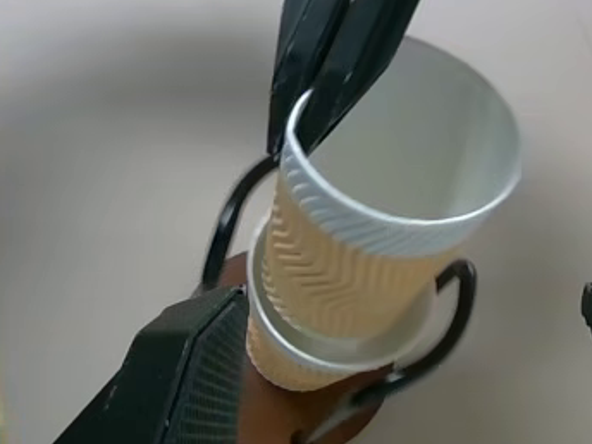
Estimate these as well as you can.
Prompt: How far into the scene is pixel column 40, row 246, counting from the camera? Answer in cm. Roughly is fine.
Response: About 33 cm from the camera.

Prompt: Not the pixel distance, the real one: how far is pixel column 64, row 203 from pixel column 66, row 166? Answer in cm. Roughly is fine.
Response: Best guess: 2 cm.

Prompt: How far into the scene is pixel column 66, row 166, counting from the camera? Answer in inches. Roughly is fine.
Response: 14 in from the camera.

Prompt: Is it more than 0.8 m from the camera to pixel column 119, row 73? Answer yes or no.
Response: no

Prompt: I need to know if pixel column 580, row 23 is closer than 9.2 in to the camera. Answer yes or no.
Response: no

